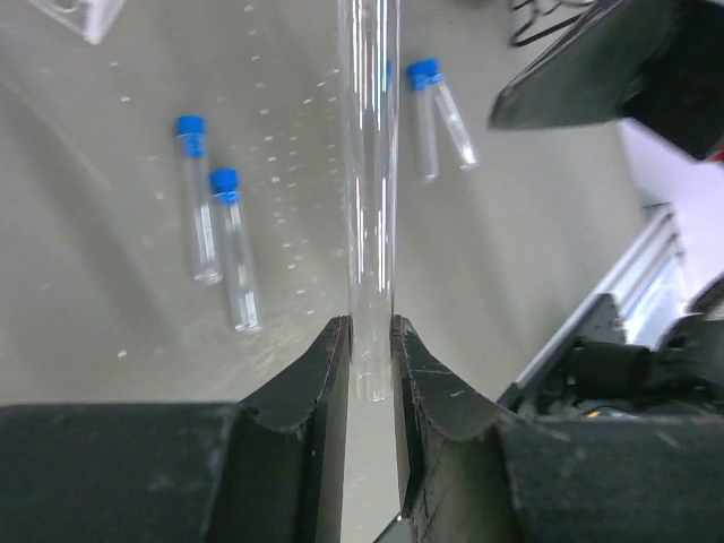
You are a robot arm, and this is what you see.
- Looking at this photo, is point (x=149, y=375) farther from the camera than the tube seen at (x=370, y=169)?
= yes
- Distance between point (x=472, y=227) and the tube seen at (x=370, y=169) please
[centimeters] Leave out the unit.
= 25.7
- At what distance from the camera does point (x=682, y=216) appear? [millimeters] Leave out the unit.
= 581
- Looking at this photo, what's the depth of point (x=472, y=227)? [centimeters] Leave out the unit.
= 35.7
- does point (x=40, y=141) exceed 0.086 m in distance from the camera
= yes
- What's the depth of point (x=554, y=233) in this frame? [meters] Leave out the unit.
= 0.428
